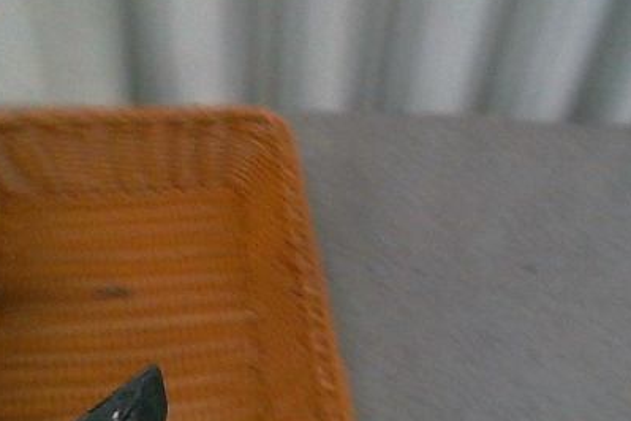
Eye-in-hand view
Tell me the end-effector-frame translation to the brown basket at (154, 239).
left by 15cm, down by 15cm and forward by 30cm
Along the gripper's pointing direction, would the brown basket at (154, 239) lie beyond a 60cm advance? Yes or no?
no
